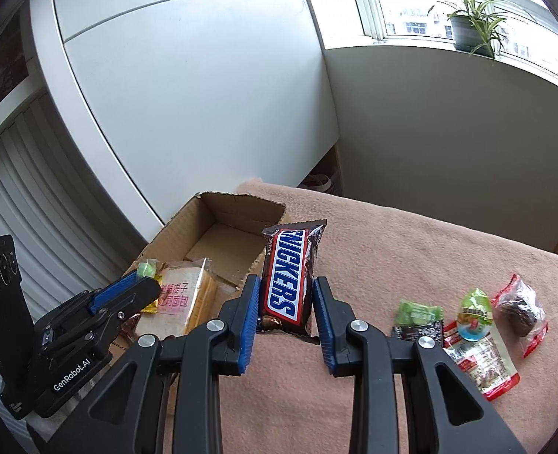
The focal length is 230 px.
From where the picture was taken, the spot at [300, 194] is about 35.5cm away.
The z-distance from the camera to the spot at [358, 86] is 56.2cm.
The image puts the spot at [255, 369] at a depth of 19.0cm.
